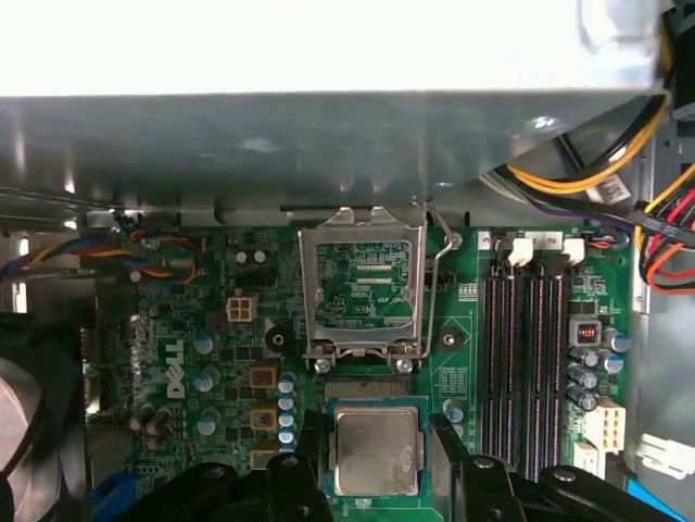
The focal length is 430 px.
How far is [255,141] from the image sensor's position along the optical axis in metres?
0.068

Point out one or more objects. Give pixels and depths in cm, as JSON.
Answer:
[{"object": "cpu", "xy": [377, 450], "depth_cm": 15.6}, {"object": "green board", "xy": [207, 327], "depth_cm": 18.4}]

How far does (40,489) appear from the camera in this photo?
13.3 centimetres

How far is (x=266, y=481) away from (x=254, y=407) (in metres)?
0.088

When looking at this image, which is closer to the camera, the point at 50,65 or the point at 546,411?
the point at 50,65

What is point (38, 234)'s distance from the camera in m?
0.162

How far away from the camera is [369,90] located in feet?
0.148

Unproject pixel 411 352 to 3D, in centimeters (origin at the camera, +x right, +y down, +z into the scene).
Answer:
(2.7, 3.7, 18.3)

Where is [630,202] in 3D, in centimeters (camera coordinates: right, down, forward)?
(12.8, -2.9, 19.2)

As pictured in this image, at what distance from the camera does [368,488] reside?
0.517ft

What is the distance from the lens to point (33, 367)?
0.122m

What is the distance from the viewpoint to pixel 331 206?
184 mm

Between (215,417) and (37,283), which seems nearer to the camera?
(37,283)

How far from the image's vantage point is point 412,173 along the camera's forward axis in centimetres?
9.9

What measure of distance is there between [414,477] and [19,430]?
5.10 inches

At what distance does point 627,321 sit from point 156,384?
210 mm

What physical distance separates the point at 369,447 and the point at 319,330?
0.051m

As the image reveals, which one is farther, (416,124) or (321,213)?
(321,213)
